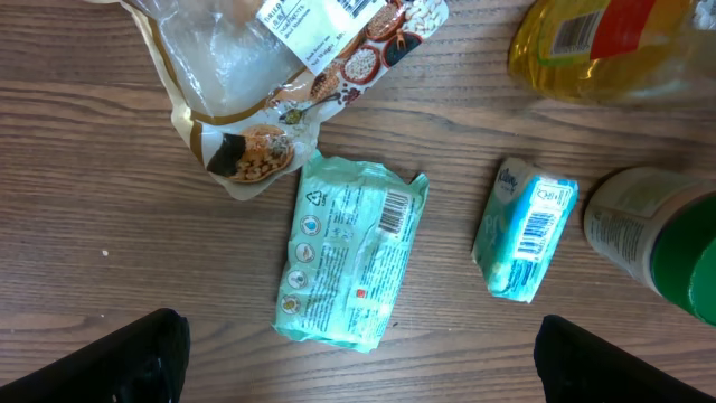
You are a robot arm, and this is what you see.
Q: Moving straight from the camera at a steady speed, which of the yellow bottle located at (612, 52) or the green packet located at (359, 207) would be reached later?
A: the green packet
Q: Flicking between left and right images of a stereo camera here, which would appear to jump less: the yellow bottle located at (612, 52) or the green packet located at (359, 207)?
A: the green packet
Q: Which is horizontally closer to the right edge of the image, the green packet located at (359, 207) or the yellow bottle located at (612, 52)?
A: the yellow bottle
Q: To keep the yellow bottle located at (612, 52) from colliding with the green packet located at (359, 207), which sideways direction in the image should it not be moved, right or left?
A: left
